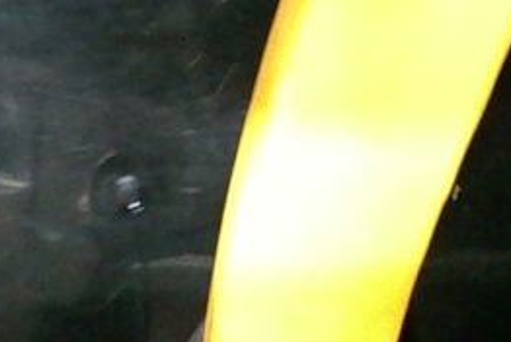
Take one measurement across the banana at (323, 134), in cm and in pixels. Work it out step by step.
True size ≈ 3.4 cm
Endpoints: (250, 111), (454, 175)
Size in the image = √((454 − 250)² + (175 − 111)²) = 214 px
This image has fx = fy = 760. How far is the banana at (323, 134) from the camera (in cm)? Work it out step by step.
Depth = focal length × true size / size in the image = 760 × 3.4 / 214 = 12.1 cm
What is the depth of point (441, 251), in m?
0.180
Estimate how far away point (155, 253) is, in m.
0.176
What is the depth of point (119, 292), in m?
0.177
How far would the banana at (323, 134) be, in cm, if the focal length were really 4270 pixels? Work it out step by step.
Depth = focal length × true size / size in the image = 4270 × 3.4 / 214 = 67.8 cm
